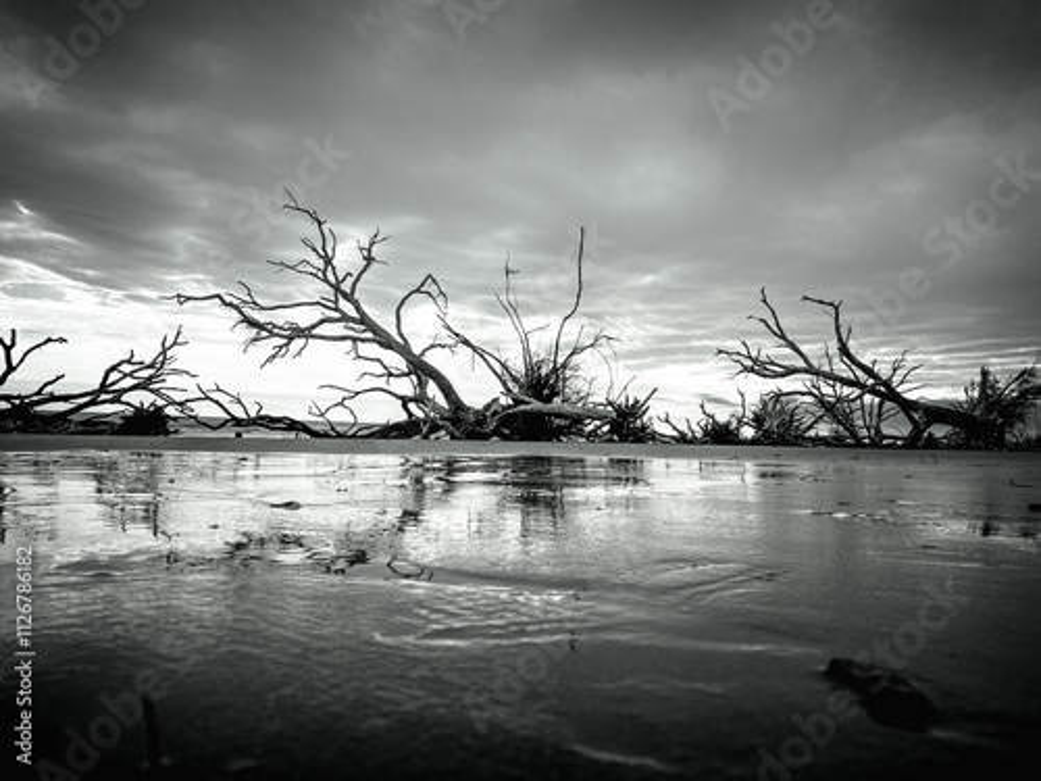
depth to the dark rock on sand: 85.8 centimeters
